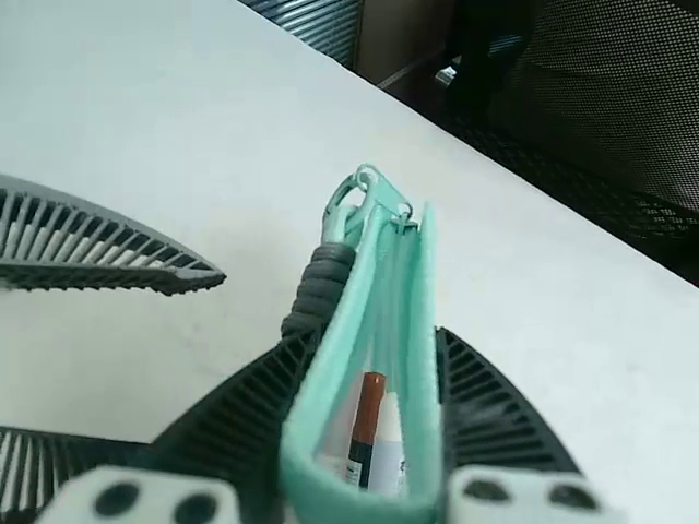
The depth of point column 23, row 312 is twelve inches.
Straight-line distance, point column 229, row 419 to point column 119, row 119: fifteen inches.
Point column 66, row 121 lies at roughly sixteen inches from the camera.
